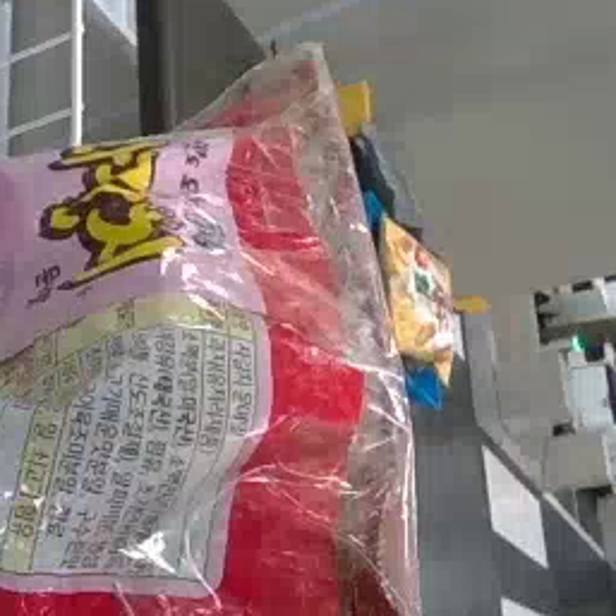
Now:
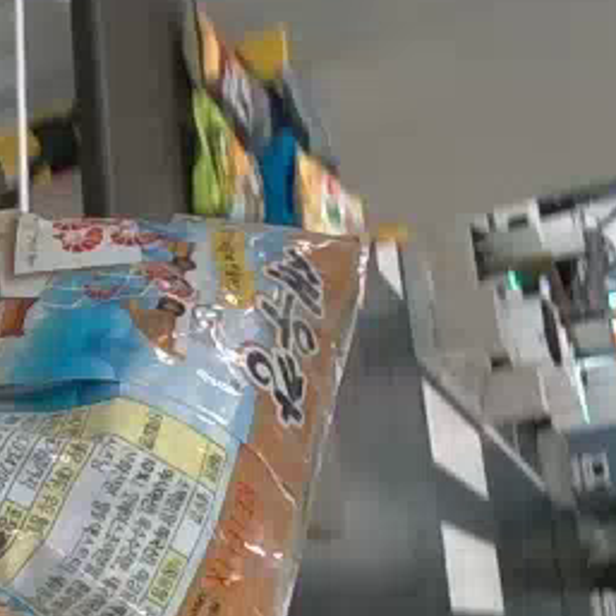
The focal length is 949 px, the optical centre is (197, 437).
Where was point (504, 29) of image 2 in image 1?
[614, 83]
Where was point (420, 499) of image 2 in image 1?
[478, 568]
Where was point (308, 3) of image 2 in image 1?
[394, 52]
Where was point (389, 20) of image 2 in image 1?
[485, 71]
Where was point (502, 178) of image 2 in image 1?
[598, 244]
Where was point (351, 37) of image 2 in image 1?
[441, 89]
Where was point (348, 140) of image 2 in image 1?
[431, 200]
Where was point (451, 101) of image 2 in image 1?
[548, 161]
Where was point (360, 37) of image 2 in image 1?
[452, 89]
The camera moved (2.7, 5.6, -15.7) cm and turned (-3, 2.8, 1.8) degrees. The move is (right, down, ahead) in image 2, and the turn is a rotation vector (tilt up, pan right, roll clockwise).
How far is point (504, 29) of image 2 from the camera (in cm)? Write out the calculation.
Same point in image 1: (614, 83)
Lens distortion: small
With the camera's turn undone = (614, 83) rotated by (3, -2.8, -1.8) degrees = (556, 21)
Parallax in x = 556 − 504 = 52 px
Pixels from centre = 556 − 197 = 359 px
Depth = (focal length × move right − pixels from centre × move ahead) ÷ parallax = (949 × 2.7 − 359 × (-15.7)) ÷ 52 = (2562.3 − (-5636.3)) ÷ 52 = 8198.6 ÷ 52 = 157.7 cm
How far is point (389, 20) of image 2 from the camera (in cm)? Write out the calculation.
Same point in image 1: (485, 71)
Lens distortion: small
With the camera's turn undone = (485, 71) rotated by (3, -2.8, -1.8) degrees = (428, 10)
Parallax in x = 428 − 389 = 39 px
Pixels from centre = 428 − 197 = 231 px
Depth = (focal length × move right − pixels from centre × move ahead) ÷ parallax = (949 × 2.7 − 231 × (-15.7)) ÷ 39 = (2562.3 − (-3626.7)) ÷ 39 = 6189 ÷ 39 = 158.7 cm
